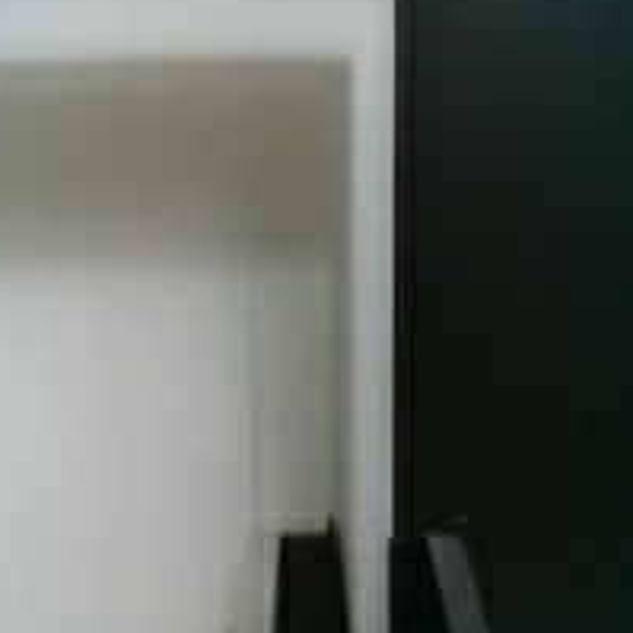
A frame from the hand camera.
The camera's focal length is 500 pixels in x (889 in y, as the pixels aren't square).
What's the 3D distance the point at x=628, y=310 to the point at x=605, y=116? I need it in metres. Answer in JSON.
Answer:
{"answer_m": 0.041}
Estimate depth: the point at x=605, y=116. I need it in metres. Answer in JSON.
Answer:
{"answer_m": 0.176}
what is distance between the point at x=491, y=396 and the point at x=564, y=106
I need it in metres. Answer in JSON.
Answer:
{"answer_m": 0.063}
